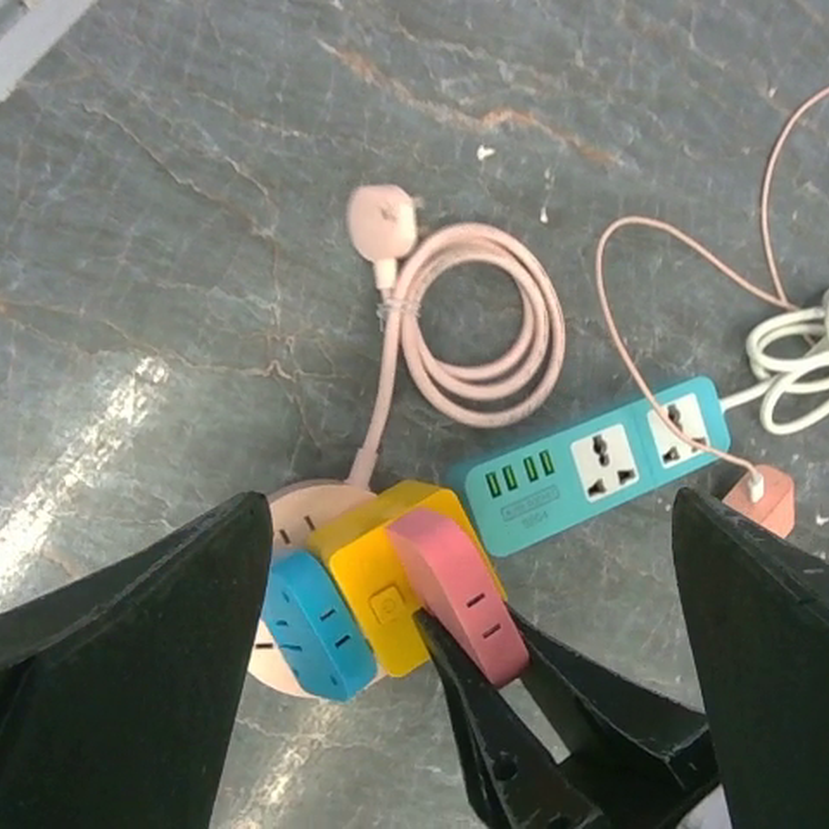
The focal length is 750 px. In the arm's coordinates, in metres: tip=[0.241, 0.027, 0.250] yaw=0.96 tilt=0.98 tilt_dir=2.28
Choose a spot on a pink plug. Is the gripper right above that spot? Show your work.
Pink plug: at (448, 574)
Going straight down, the gripper lands at: (308, 477)
Gap right in the picture ~ 0.027 m
Gap up in the picture ~ -0.029 m
Picture right, in the arm's axes = (cos(yaw), sin(yaw)) = (cos(0.96), sin(0.96)) = (0.574, 0.819)
Picture up, in the arm's axes = (-sin(yaw), cos(yaw)) = (-0.819, 0.574)
Move = gap right * picture right + gap up * picture up = 0.027 * (0.574, 0.819) + (-0.029) * (-0.819, 0.574) = (0.039, 0.005) m
New position = tip + move = (0.241, 0.027) + (0.039, 0.005) = (0.280, 0.032) m
Length of the move = sqrt(0.039**2 + 0.005**2) = 0.039 m
Lined up (within 0.02 m)? 0.039 >= 0.02, so no
